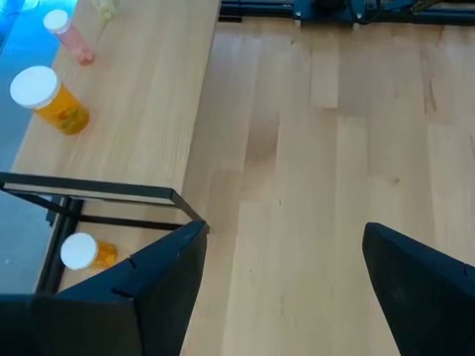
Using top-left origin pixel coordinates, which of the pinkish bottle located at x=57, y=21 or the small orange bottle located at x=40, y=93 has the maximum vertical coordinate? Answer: the small orange bottle
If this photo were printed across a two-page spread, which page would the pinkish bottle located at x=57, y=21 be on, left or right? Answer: left
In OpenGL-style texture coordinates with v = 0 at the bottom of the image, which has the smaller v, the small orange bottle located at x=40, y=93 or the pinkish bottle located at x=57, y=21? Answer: the small orange bottle
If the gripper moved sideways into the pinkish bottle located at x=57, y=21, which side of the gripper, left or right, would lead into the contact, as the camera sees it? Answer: left
